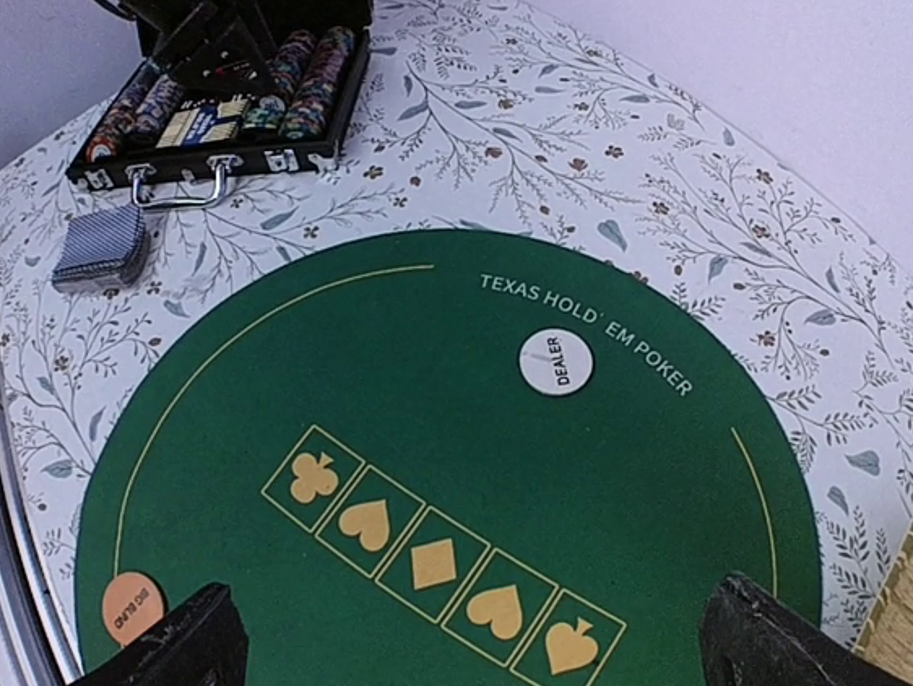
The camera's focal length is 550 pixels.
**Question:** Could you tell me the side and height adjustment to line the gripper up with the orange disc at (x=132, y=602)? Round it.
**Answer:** 0.21 meters to the left, 0.18 meters down.

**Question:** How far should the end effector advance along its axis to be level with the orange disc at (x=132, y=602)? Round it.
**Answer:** 0.12 meters.

